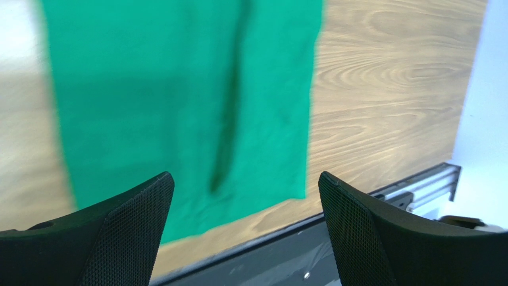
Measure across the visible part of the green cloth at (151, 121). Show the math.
Real size ≈ 23.9 cm
Opposite edges: (59, 121), (308, 121)
Size in pixels = 308 − 59 = 249 px
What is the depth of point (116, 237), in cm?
9.0
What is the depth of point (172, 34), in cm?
20.4
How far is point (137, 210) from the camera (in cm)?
10.6
